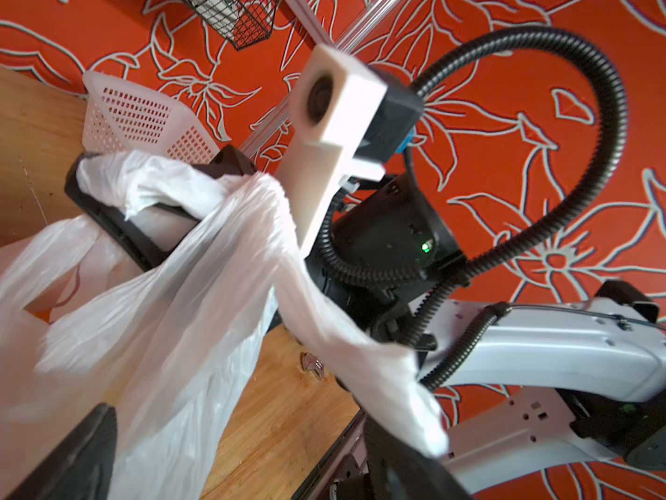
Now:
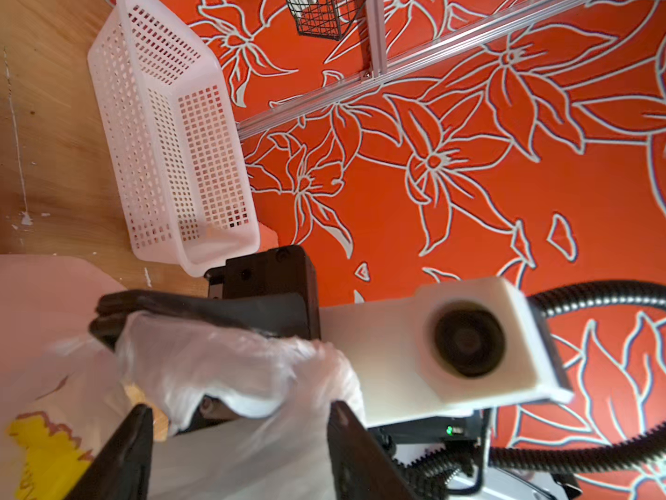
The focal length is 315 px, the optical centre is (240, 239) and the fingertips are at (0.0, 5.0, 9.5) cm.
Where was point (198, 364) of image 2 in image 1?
[133, 169]
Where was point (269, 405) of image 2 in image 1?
[206, 200]
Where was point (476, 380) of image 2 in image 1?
[323, 118]
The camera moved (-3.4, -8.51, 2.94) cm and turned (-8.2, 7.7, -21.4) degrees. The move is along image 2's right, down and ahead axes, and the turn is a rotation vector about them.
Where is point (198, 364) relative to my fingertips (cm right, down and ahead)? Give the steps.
Same point in image 1: (133, 169)
Lens distortion: small
Without the rotation = (133, 169) rotated by (8.2, -7.7, 21.4) degrees = (123, 69)
Disparity in y = 69 - 364 = -295 px
Pixels from centre = 69 - 239 = -170 px
Depth = (focal length * move down - pixels from centre * move ahead) / disparity = (315 * (-8.51) - (-170) * 2.94) / (-295) = (-2680.65 - (-499.8)) / (-295) = -2180.85 / (-295) = 7.4 cm
Right of the camera: about -1.0 cm
Down from the camera: about 2.7 cm
Offset = (right, down, depth) - fingertips = (-1.0, 2.7, 7.4) - (0.0, 5.0, 9.5) = (-1.0, -2.3, -2.1) cm
Would closing now pinch that exact spot? no
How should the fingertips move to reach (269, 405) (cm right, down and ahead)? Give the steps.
Same point in image 1: (206, 200)
Lens distortion: small
Without the rotation = (206, 200) rotated by (8.2, -7.7, 21.4) degrees = (188, 134)
Disparity in y = 134 - 405 = -271 px
Pixels from centre = 134 - 239 = -105 px
Depth = (focal length * move down - pixels from centre * move ahead) / disparity = (315 * (-8.51) - (-105) * 2.94) / (-271) = (-2680.65 - (-308.7)) / (-271) = -2371.95 / (-271) = 8.8 cm
Right of the camera: about 0.8 cm
Down from the camera: about 4.3 cm
Offset = (right, down, depth) - fingertips = (0.8, 4.3, 8.8) - (0.0, 5.0, 9.5) = (0.8, -0.7, -0.7) cm
Would closing now pinch that exact spot? yes
